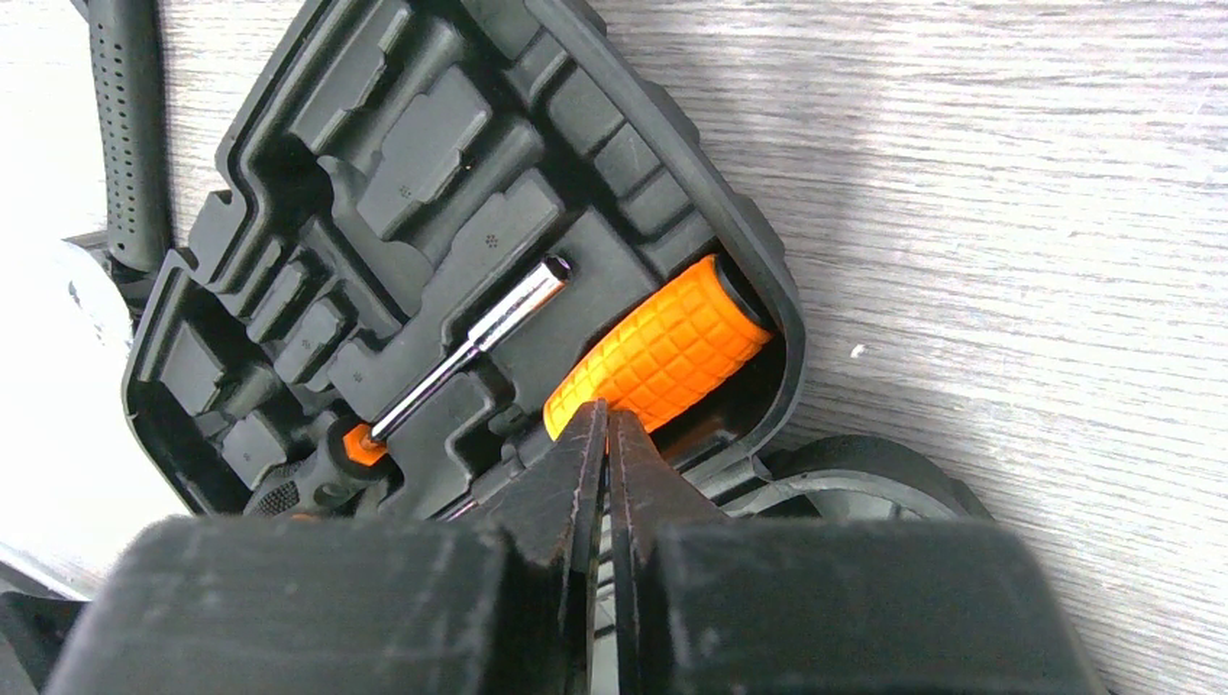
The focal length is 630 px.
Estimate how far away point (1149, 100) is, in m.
0.115
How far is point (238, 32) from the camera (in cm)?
19.7
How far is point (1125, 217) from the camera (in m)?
0.123
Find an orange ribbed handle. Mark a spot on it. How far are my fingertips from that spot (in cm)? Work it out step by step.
Where the fingertips would meet: at (604, 420), depth ≈ 14.9 cm
Orange ribbed handle: at (688, 339), depth ≈ 13.8 cm
Forward = object depth − fingertip depth = 13.8 − 14.9 = -1.1 cm
Right of the fingertips ≈ 1.9 cm
Down from the fingertips ≈ -1.9 cm
Straight-line distance = √(forward² + right² + down²) = √((-1.1)² + 1.9² + (-1.9)²) = 2.9 cm
